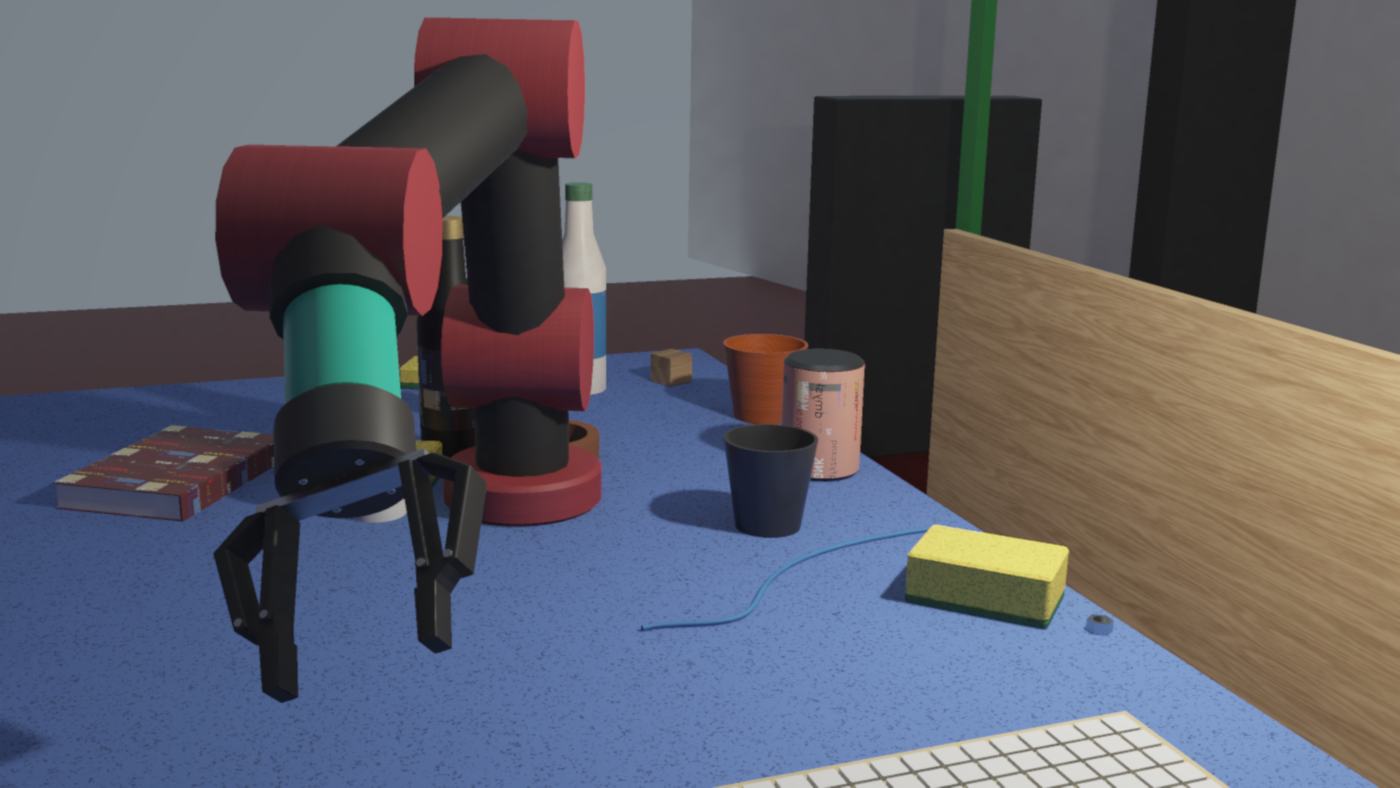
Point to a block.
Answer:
(671, 367)

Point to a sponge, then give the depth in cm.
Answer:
[987,576], 97.6 cm

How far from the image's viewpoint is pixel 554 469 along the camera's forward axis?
117.0 centimetres

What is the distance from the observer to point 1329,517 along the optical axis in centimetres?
126.1

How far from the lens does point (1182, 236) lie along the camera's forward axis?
2468mm

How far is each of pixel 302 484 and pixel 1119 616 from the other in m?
1.087

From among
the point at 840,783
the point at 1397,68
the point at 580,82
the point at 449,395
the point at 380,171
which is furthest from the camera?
the point at 1397,68

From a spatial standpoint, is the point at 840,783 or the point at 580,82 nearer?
the point at 840,783

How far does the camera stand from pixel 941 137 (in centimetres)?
350.0

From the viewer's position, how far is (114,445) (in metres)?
1.332

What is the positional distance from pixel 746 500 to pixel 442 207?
0.361 meters

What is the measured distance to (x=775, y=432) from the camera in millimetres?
1170

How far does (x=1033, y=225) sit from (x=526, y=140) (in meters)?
3.963

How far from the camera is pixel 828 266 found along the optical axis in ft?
11.469

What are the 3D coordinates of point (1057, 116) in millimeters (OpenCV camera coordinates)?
(1193, -926, 4604)

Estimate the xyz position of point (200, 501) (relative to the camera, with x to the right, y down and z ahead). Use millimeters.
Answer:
(-421, 91, 1163)

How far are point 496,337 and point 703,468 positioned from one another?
27.3 cm

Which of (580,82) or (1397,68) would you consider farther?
(1397,68)

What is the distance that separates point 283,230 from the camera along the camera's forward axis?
0.817 meters
